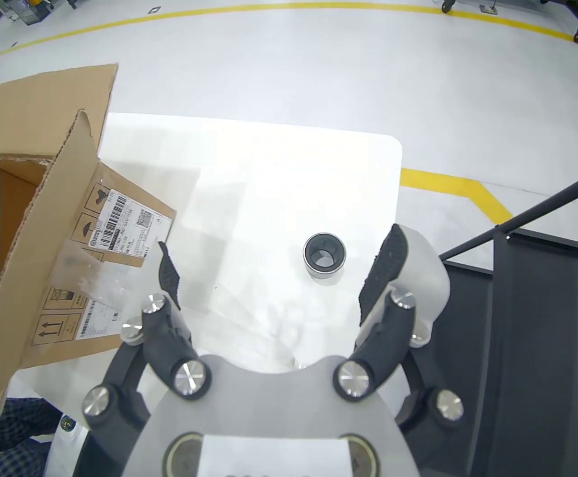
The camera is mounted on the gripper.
1. what depth is the point at <208, 116> at
A rough figure will do.
Roughly 54 inches
2. depth of the point at <251, 61>
A rough figure will do.
Roughly 58 inches
3. What is the distance between the camera and the point at <142, 10>? A rough figure will do.
Roughly 83 inches
4. State how much farther from the camera the point at <174, 130> is than the point at <136, 373>. A rough figure will do.
Roughly 15 inches
